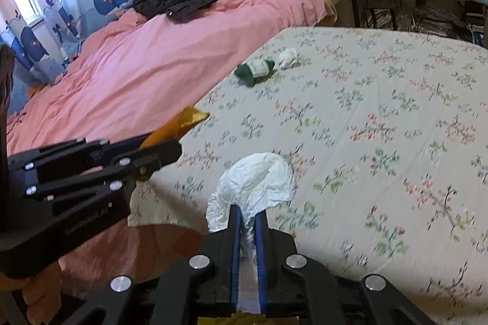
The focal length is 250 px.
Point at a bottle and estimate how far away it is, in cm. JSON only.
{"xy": [258, 70], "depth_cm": 40.0}
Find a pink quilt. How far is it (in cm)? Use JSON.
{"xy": [137, 72], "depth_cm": 45.3}
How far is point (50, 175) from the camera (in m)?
0.131
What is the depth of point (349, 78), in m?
0.351
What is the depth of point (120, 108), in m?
0.394
